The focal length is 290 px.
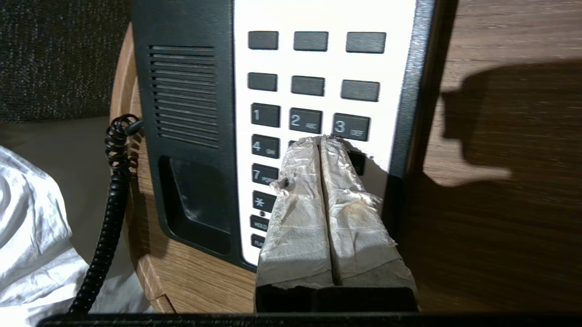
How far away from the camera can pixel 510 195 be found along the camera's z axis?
4.81 inches

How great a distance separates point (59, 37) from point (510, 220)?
58.2 cm

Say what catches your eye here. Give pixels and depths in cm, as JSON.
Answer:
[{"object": "keys", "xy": [309, 122], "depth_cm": 12.6}]

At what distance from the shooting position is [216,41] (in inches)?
5.31

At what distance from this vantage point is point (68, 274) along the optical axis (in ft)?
1.524

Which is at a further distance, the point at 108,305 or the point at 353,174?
the point at 108,305

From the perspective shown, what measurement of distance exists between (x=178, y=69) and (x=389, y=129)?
0.357ft

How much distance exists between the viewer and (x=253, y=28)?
125mm

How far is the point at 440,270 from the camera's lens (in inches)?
5.72

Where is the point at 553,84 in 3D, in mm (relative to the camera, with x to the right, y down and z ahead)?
(97, -31, 106)

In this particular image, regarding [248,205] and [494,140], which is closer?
[494,140]

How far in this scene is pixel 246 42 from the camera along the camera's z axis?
0.129 metres

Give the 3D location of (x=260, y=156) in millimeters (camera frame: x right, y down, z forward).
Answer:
(-15, -5, 143)

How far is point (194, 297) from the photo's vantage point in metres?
0.234

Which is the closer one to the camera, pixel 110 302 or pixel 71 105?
pixel 71 105

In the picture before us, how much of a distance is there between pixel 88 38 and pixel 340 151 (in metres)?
0.533

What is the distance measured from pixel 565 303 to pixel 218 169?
0.567 ft

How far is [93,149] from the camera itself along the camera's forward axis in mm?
538
